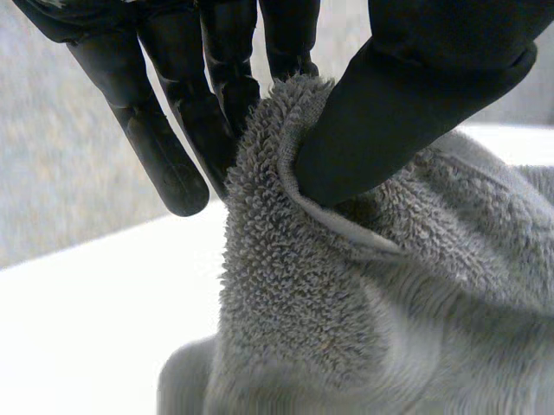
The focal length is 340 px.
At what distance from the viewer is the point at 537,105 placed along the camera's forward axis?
103.9 cm

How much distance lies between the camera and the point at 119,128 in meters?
0.612

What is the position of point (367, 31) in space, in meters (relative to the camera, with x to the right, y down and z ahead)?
(0.200, -0.401, 0.754)

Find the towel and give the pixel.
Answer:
(286,285)

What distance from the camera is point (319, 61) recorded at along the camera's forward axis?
28.63 inches

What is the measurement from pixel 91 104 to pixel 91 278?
11.88 inches

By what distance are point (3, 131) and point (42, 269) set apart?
0.767 feet

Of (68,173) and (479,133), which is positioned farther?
(479,133)

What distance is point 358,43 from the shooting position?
752 millimetres

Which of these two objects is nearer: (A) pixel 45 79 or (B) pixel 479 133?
(A) pixel 45 79

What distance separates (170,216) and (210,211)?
0.084 metres

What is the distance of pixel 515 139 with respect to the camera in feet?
2.464

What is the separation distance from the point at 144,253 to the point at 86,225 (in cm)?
17.0

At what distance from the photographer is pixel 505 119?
3.294 ft

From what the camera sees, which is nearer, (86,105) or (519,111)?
(86,105)

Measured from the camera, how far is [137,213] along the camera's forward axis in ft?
2.173

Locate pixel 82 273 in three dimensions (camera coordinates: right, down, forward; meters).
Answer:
(-0.304, 0.099, 0.525)

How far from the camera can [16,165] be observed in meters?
0.566
